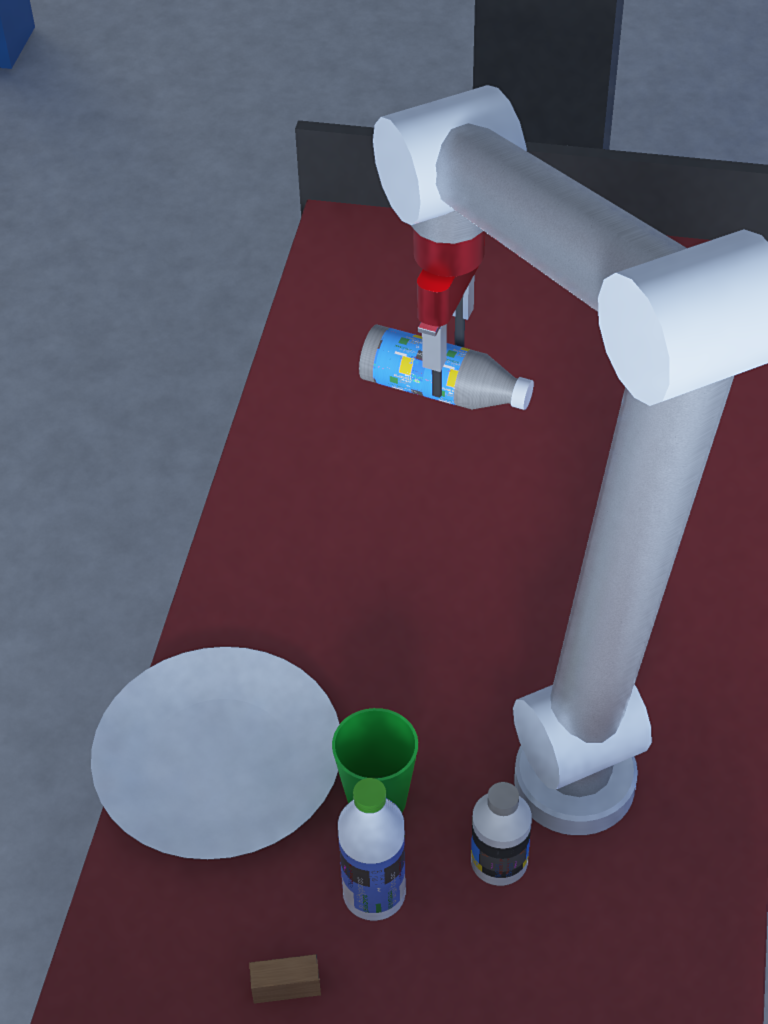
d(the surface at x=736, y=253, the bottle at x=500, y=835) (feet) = 2
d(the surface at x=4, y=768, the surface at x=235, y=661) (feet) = 3
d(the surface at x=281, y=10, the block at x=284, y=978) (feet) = 10
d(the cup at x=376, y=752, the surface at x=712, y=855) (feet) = 1
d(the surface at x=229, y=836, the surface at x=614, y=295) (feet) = 3
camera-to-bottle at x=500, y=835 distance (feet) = 5
